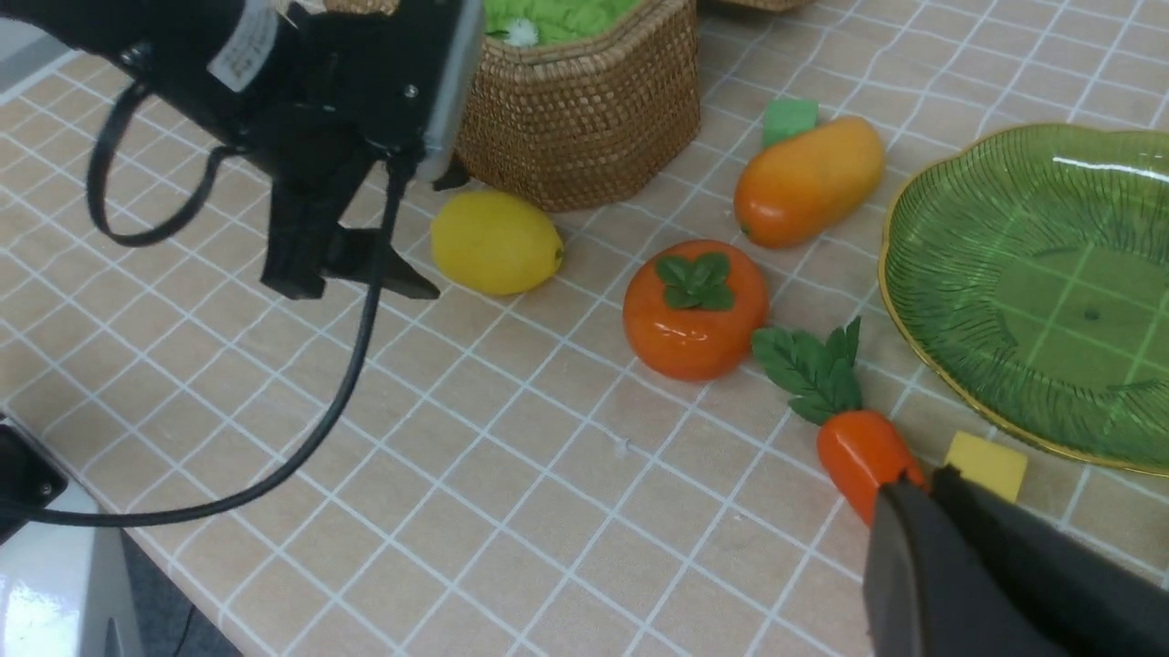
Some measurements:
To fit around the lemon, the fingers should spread 8.5 cm.
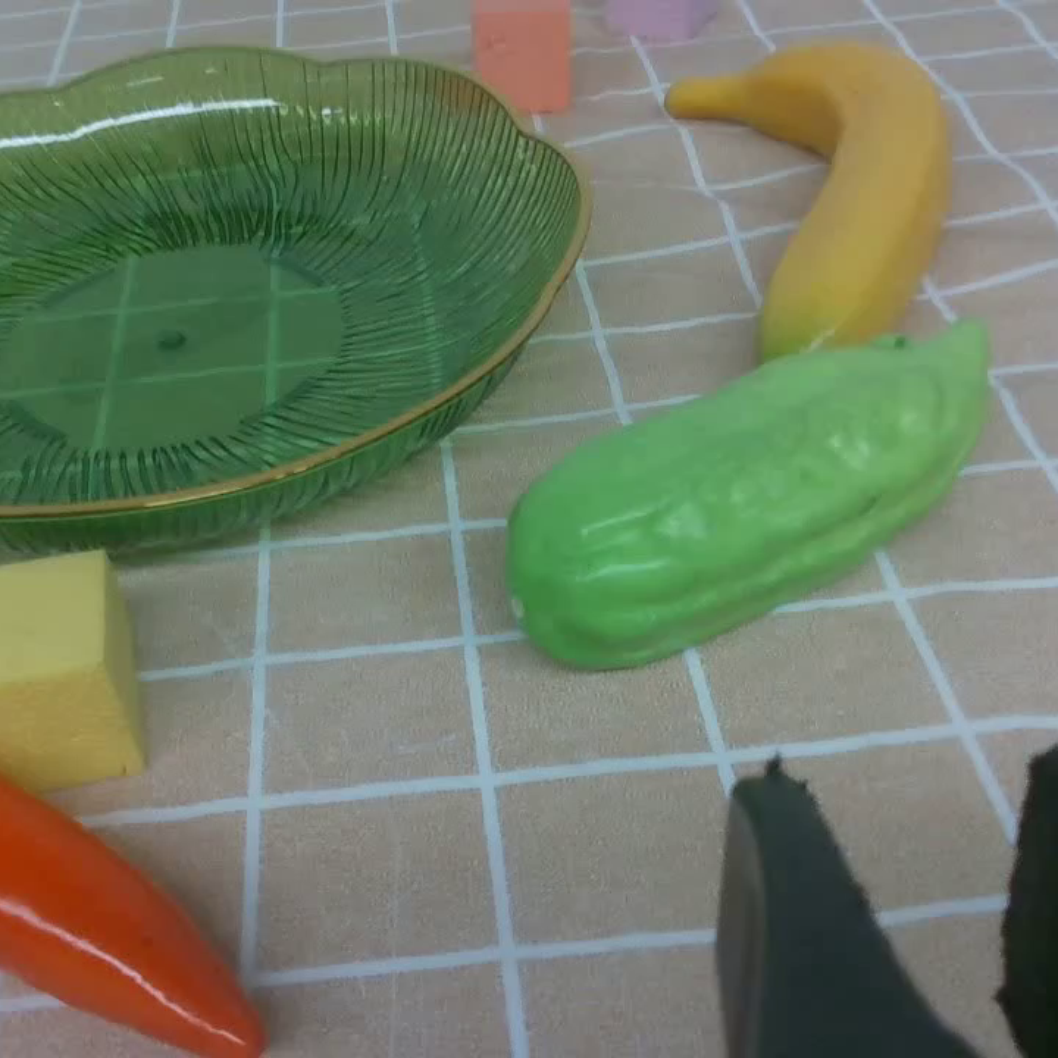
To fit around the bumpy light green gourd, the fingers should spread 4.7 cm.
